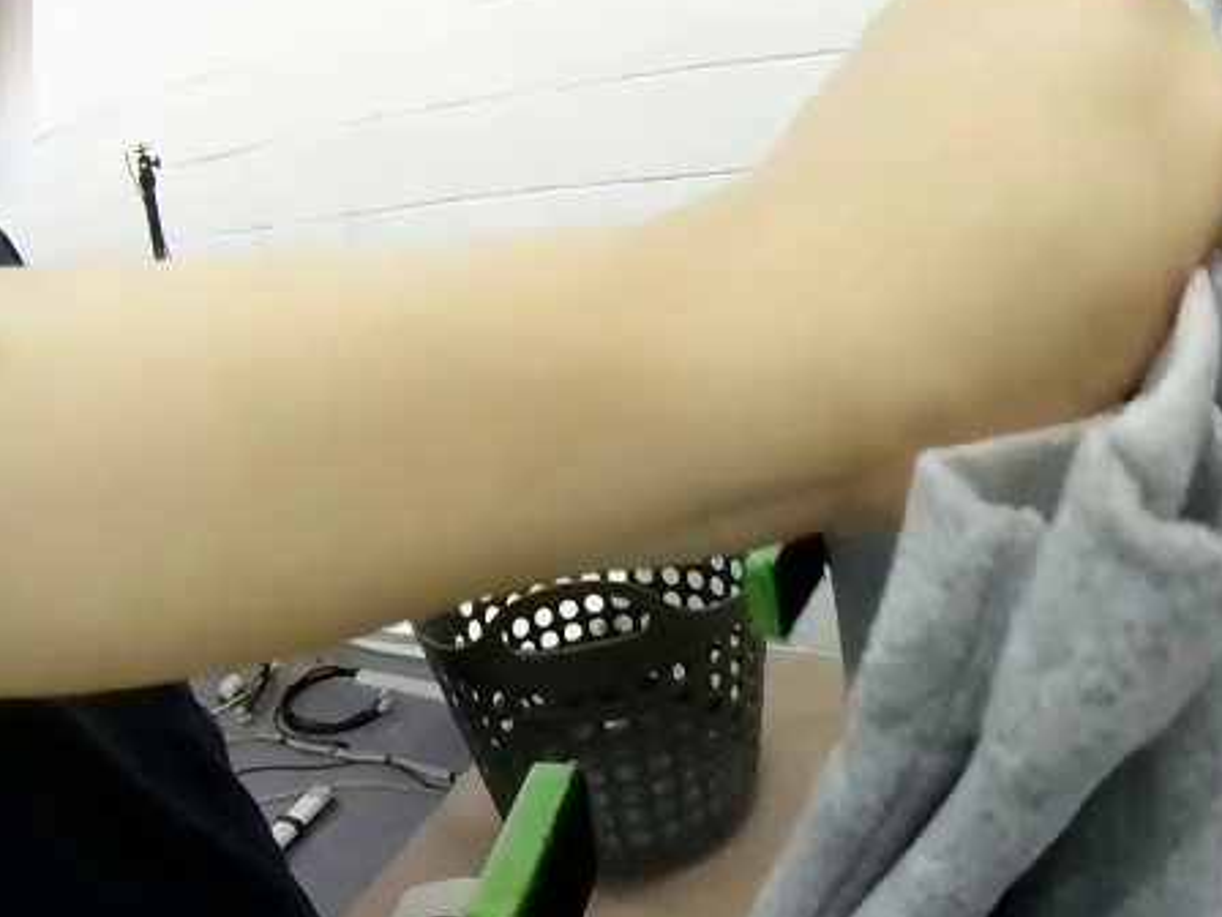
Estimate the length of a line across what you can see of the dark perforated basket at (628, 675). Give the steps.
True size ≈ 19.2 cm
Edges: (472, 758), (761, 688)
Size in the image = √((761 − 472)² + (758 − 688)²) = 297 px
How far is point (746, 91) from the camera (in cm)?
169.1
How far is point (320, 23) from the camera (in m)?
1.895
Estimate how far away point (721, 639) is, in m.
0.582
